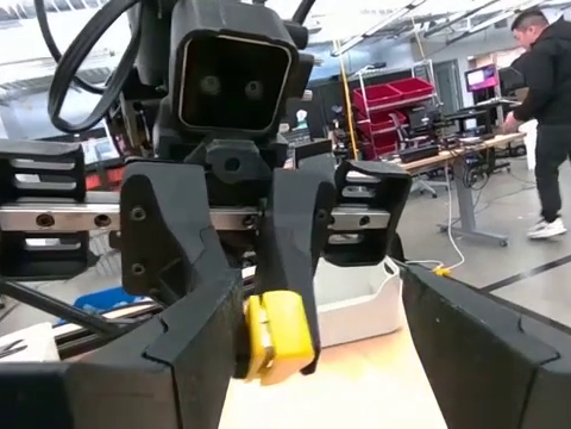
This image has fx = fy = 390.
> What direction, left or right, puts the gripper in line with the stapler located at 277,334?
Left.
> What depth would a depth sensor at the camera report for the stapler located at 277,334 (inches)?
4.1 inches.
